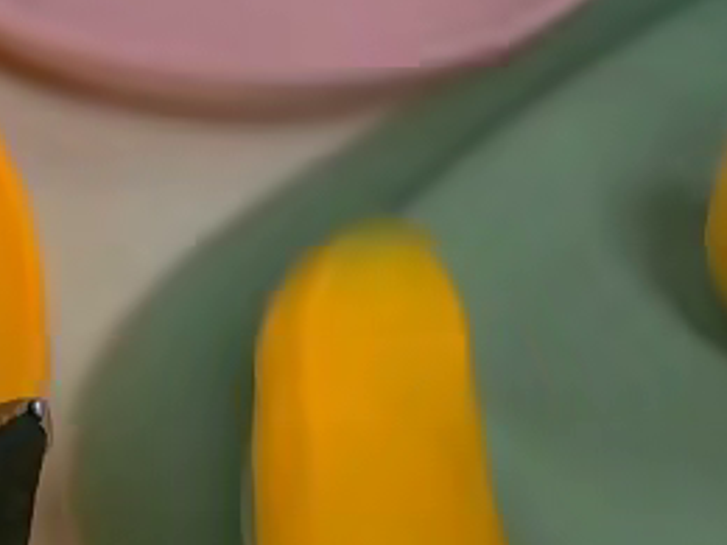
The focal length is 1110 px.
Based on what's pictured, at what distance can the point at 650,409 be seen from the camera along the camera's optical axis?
7.81 inches

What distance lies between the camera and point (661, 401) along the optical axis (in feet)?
0.657

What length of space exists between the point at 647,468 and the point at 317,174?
0.084 meters

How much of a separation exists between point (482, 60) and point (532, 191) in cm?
3.3

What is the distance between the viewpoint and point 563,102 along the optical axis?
0.244m

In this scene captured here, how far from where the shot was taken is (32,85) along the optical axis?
8.84 inches

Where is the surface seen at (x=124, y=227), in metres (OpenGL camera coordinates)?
(-0.045, 0.008, -0.208)

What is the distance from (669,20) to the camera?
26.8 cm

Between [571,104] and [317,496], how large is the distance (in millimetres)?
128

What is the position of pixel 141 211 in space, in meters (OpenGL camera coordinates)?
(-0.042, 0.011, -0.211)

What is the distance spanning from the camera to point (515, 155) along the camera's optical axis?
0.760 ft

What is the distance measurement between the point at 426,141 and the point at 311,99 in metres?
0.025

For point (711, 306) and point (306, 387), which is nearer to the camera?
point (306, 387)

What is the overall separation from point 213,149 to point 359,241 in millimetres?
56

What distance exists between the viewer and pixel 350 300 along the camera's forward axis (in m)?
0.168

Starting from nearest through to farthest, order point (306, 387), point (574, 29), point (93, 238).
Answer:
point (306, 387) < point (93, 238) < point (574, 29)

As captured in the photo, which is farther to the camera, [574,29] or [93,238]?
[574,29]

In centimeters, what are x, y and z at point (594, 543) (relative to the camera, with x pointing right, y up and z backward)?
(3.8, -4.5, -18.0)

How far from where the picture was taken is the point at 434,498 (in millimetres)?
148

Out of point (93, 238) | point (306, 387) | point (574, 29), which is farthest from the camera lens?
point (574, 29)

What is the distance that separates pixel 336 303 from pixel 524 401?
4.7 centimetres

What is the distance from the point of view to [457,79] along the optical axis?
0.239m
